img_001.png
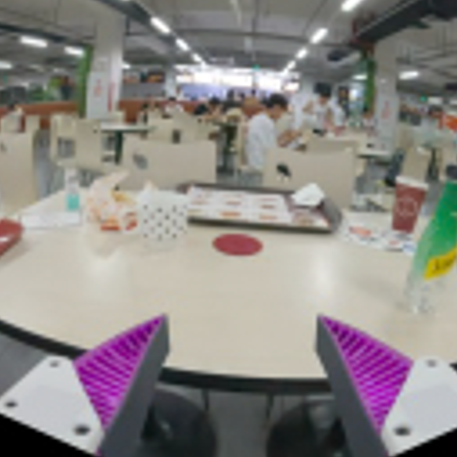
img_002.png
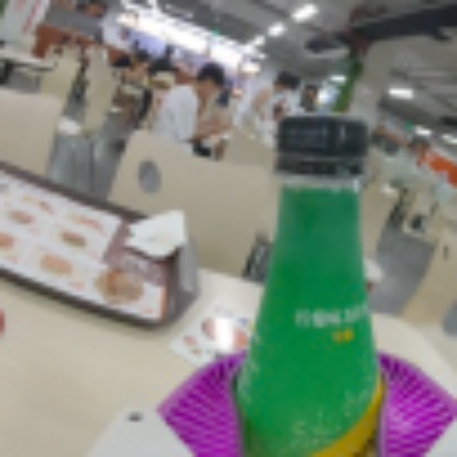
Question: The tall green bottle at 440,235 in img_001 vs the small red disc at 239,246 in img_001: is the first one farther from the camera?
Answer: Nope

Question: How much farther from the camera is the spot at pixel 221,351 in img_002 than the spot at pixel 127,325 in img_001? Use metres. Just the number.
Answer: 0.09

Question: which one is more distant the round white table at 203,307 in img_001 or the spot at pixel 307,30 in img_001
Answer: spot at pixel 307,30 in img_001

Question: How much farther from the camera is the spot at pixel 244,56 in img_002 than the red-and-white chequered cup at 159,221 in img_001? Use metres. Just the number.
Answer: 6.50

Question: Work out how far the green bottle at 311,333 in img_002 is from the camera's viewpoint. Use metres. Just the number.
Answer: 0.10

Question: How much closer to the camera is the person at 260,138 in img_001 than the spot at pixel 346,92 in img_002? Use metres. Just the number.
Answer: 3.82

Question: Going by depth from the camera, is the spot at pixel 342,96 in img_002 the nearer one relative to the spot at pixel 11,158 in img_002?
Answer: Nope

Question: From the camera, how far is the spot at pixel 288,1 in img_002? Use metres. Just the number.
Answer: 6.26

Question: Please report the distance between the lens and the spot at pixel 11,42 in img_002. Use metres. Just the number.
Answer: 5.24

